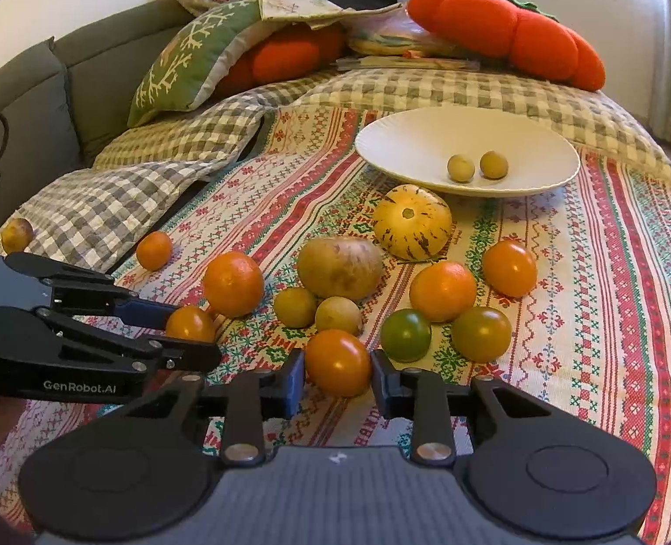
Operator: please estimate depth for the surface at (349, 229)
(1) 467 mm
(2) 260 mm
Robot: 2
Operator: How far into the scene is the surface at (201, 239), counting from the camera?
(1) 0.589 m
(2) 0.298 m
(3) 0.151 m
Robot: 2
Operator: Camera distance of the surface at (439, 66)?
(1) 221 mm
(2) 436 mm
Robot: 2
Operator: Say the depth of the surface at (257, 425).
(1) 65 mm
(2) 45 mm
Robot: 1
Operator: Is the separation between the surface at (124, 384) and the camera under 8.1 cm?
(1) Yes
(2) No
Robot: 2
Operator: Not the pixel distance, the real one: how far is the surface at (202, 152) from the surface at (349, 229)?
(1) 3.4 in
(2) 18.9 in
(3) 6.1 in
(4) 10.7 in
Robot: 4
